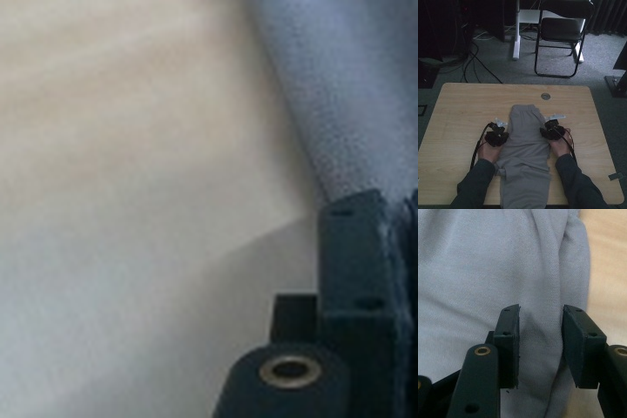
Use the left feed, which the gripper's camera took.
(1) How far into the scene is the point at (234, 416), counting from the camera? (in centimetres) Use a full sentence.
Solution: From the lens, the point at (234, 416) is about 6.5 centimetres away.
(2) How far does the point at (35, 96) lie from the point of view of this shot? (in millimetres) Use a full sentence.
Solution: The point at (35, 96) has a depth from the camera of 133 millimetres.
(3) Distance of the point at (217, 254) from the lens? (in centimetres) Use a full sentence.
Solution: The estimated depth of the point at (217, 254) from the camera is 11.7 centimetres.
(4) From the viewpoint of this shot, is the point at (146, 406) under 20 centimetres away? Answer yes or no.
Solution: yes
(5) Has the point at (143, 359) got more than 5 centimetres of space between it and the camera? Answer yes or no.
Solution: yes
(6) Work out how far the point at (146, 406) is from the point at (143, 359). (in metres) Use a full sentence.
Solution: In the real scene, the point at (146, 406) and the point at (143, 359) are separated by 0.007 metres, point to point.
